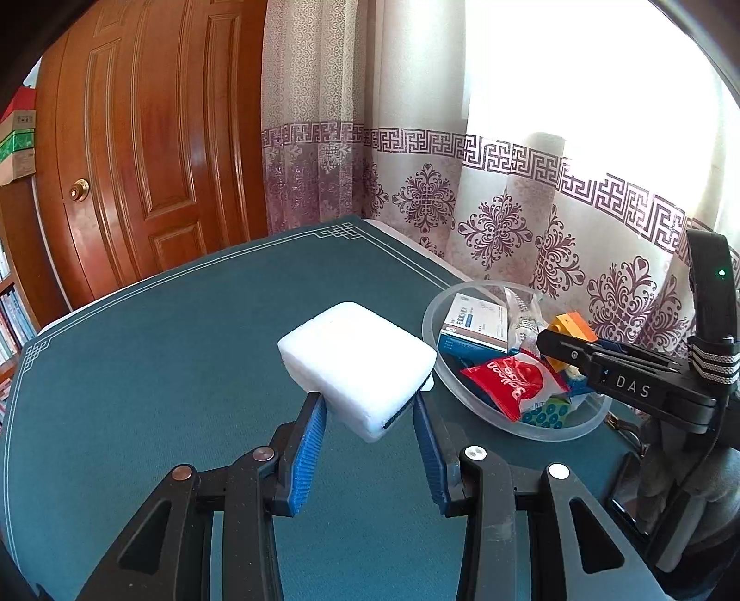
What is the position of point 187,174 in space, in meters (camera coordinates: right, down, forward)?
(-0.586, -0.475, 0.670)

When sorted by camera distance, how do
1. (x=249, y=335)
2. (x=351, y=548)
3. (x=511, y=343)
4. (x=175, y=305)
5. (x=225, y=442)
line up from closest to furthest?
(x=351, y=548) < (x=225, y=442) < (x=511, y=343) < (x=249, y=335) < (x=175, y=305)

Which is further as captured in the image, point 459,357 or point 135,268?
point 135,268

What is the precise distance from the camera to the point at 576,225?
0.27 meters

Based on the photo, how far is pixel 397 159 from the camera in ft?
1.52

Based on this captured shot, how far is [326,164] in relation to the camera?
0.50m

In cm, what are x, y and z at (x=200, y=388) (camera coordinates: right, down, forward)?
(-16.8, 6.2, 23.9)

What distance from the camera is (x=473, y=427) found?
227mm

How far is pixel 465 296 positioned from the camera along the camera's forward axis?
12.41 inches

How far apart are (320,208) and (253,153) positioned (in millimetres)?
471

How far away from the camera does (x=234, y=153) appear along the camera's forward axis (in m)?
0.73

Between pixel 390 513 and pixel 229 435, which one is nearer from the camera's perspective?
pixel 390 513

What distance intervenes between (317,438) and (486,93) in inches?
16.83

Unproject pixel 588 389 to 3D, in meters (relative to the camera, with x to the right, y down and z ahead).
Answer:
(0.201, 0.060, 0.204)

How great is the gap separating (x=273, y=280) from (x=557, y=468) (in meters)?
0.39

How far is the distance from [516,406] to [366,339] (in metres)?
0.13

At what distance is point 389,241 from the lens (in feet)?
1.60

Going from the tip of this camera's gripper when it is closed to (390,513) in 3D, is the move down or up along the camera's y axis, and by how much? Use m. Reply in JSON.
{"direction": "down", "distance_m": 0.099}

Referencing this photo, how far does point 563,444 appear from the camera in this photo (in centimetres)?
20.6

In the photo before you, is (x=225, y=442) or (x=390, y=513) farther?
(x=225, y=442)

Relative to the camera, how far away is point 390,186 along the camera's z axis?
50.3 cm

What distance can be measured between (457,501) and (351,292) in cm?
32.0

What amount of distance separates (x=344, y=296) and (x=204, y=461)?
25.2 cm

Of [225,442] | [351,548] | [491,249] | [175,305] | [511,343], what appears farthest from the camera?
[491,249]

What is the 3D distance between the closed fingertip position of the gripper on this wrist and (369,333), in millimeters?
32

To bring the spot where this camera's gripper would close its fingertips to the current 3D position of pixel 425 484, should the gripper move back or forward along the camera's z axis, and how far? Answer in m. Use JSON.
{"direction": "forward", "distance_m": 0.057}

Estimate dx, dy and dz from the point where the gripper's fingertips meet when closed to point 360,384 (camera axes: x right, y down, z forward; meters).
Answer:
(-0.004, -0.013, -0.026)
